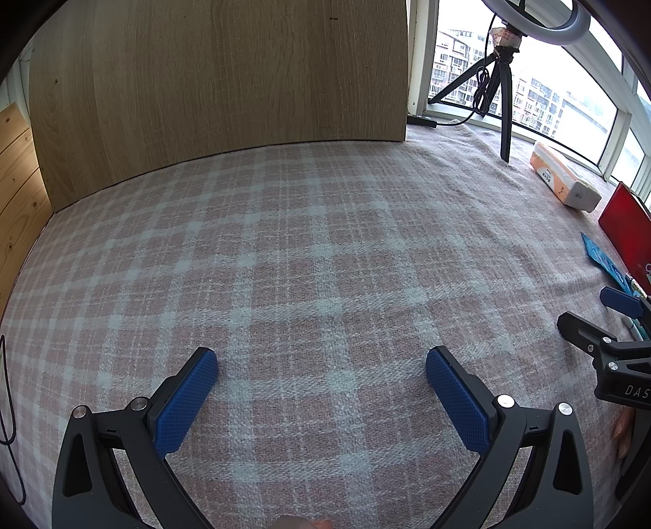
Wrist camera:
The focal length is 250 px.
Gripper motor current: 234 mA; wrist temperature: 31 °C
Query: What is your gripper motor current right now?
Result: My gripper motor current is 234 mA.
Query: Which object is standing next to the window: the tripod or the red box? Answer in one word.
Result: Tripod
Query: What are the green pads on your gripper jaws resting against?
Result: The pads are blue, not green.
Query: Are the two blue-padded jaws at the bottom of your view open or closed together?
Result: The two jaws are open, with a gap between them.
Query: From this vantage point, how far off is the wooden board seen at (219, 89), in centimeters? Roughly is fine.
Result: 20
